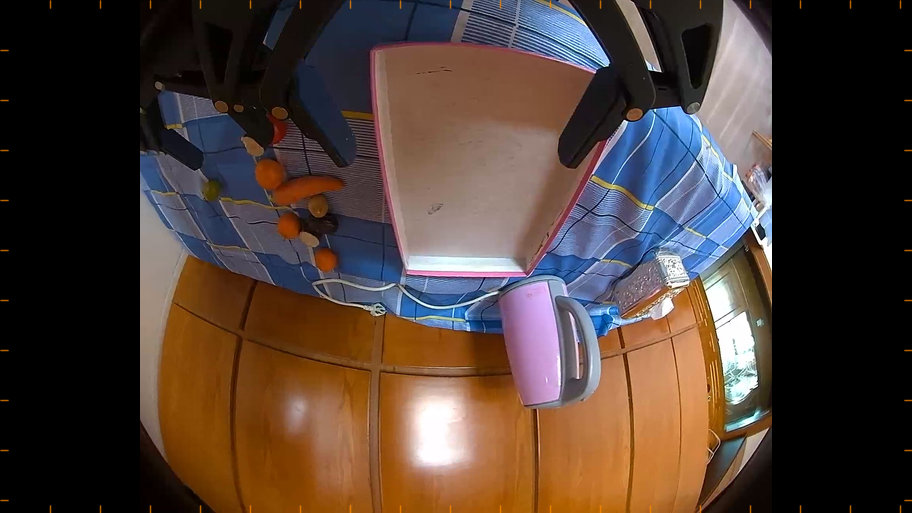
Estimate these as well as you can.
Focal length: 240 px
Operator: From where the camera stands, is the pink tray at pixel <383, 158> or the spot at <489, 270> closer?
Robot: The pink tray at pixel <383, 158>.
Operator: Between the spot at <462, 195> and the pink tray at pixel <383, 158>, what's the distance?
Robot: 102 millimetres.
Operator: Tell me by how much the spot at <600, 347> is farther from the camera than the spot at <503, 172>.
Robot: 374 millimetres.
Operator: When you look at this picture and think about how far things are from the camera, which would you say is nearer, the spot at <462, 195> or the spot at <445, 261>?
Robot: The spot at <462, 195>.
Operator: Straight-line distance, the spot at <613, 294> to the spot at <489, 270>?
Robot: 369 millimetres.
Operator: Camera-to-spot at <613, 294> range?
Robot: 493 millimetres.
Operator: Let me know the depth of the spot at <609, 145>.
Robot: 196 millimetres.
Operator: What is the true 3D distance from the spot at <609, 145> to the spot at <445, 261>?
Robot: 264 millimetres.
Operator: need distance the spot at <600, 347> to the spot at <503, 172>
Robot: 683 millimetres.
